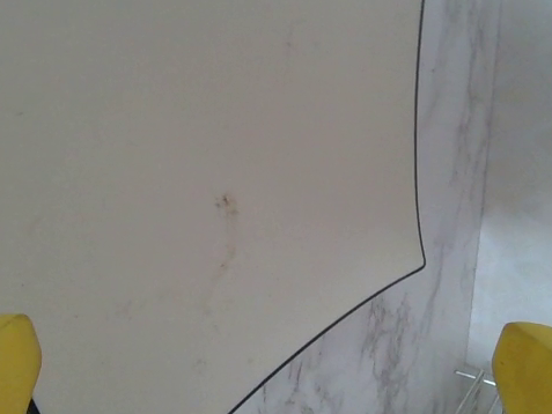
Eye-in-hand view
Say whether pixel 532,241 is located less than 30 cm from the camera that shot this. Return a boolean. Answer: false
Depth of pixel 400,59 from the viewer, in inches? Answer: approx. 9.9 in
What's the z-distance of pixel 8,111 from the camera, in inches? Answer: approx. 4.7 in
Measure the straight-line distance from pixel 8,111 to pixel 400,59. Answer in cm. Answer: approx. 20.1 cm
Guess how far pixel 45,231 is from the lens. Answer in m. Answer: approx. 0.135 m
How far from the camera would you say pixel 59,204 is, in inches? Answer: approx. 5.3 in
